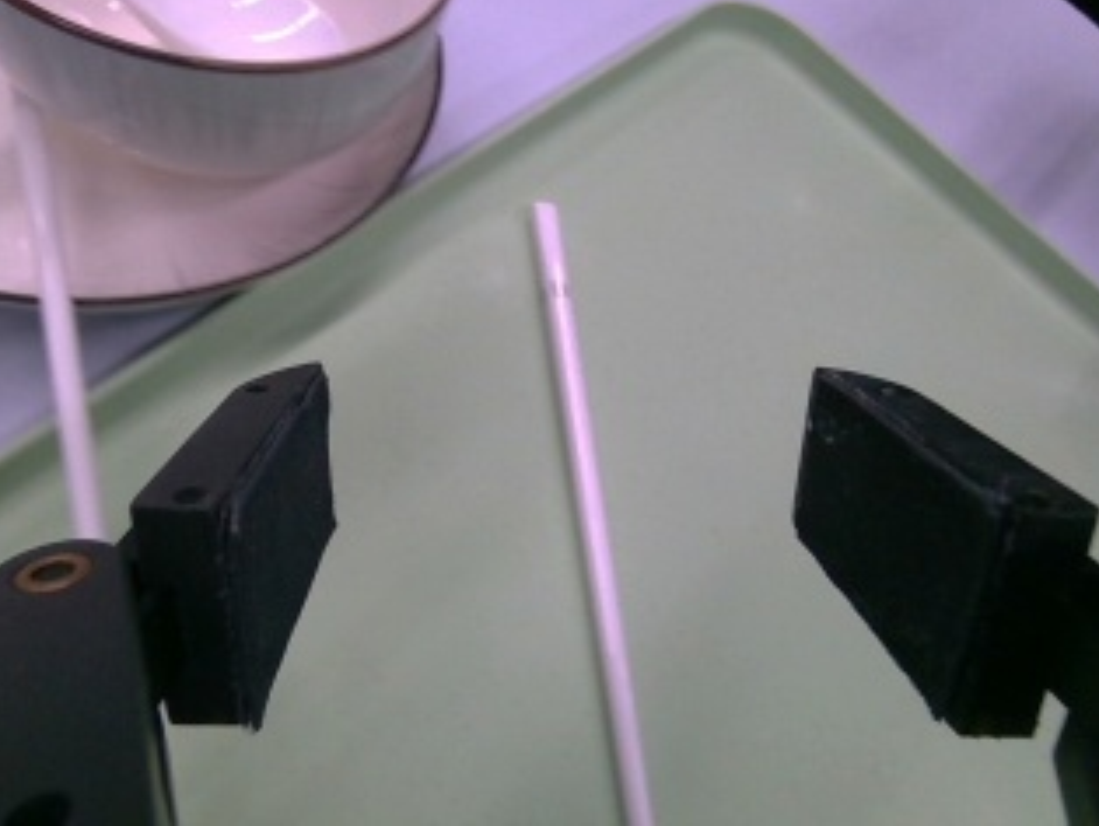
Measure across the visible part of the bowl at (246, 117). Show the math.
Real size ≈ 8.4 cm
Opposite edges: (12, 82), (411, 82)
Apparent size = 411 − 12 = 399 px
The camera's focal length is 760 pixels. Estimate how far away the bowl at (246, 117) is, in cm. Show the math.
Distance from the camera = focal length × real size ÷ apparent size = 760 × 8.4 ÷ 399 = 16.0 cm
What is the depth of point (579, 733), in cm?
17.9
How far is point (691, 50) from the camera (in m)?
0.296
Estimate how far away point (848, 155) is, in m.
0.298
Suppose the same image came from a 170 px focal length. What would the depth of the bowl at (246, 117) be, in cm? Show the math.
Distance from the camera = focal length × real size ÷ apparent size = 170 × 8.4 ÷ 399 = 3.6 cm
